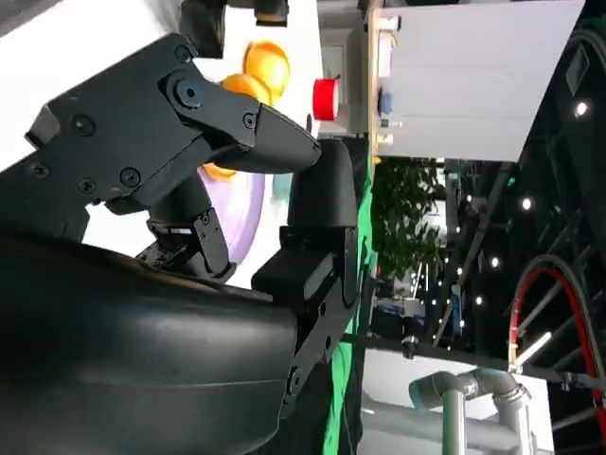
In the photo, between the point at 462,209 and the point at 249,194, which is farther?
the point at 462,209

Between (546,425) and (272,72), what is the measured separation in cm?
218.9

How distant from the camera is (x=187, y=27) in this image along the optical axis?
0.298m

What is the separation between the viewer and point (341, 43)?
2238mm

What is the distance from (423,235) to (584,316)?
171.5 centimetres

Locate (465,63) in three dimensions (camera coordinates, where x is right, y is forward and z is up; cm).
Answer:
(99.0, 225.0, 102.7)

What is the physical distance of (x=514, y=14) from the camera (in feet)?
6.589

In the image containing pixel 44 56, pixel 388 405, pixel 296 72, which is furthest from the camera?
pixel 388 405

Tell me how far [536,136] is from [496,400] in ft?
12.089

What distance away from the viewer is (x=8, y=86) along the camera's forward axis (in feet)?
0.595

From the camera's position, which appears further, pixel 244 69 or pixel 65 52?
pixel 244 69

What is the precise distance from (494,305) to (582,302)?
1643 millimetres

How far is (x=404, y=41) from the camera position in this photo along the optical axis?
7.268 ft

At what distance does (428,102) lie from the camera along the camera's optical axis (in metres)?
2.500

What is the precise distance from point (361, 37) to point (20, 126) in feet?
7.664

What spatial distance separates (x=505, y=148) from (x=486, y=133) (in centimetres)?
21.2

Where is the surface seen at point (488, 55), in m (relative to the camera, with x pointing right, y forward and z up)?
(1.102, 2.194, 1.048)

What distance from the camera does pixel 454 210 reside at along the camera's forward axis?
16.497ft

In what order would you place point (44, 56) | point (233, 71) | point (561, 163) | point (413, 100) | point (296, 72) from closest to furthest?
point (44, 56) < point (233, 71) < point (296, 72) < point (413, 100) < point (561, 163)

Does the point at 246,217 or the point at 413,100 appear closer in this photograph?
the point at 246,217

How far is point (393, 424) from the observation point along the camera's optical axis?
5.364 feet

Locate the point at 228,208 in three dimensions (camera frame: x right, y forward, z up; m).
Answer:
(-0.085, 0.426, 0.026)

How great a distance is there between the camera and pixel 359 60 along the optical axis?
2.257 m
